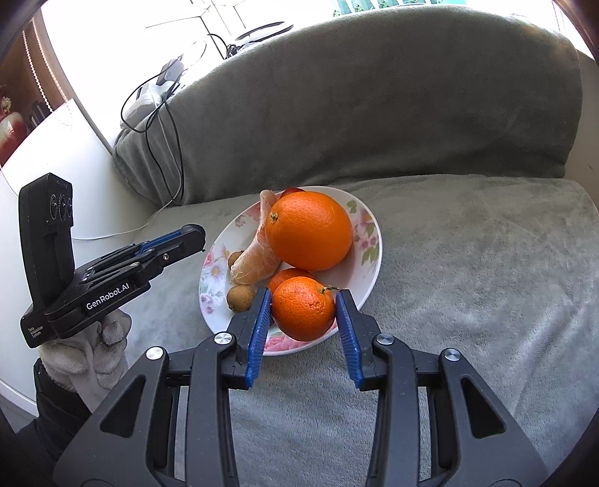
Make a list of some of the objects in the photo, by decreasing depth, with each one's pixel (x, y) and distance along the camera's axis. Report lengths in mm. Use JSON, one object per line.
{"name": "peeled citrus segment", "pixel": [258, 262], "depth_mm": 206}
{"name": "brown longan fruit", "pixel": [239, 298], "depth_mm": 182}
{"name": "large orange fruit", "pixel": [283, 275], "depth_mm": 181}
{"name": "white floral plate", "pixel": [358, 272], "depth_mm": 173}
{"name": "large orange fruit", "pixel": [310, 231], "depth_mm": 159}
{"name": "large orange fruit", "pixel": [303, 308], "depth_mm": 113}

